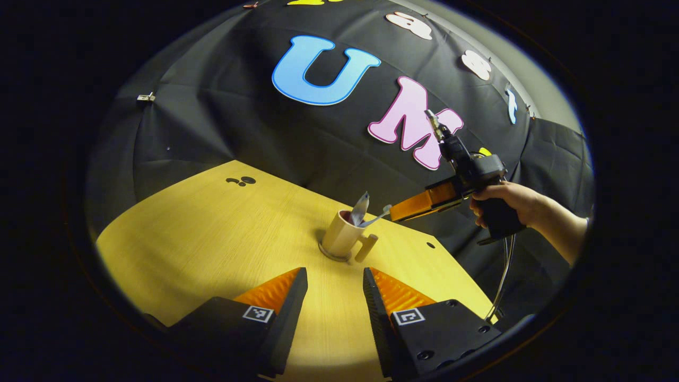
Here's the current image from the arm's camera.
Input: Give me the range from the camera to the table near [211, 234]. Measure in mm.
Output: 251
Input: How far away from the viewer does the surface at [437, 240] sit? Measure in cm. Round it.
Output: 85
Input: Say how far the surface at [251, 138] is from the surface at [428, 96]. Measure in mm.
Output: 699
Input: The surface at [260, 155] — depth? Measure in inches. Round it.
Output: 23
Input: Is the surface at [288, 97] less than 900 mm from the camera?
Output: yes
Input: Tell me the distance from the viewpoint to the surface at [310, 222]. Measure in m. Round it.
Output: 0.48
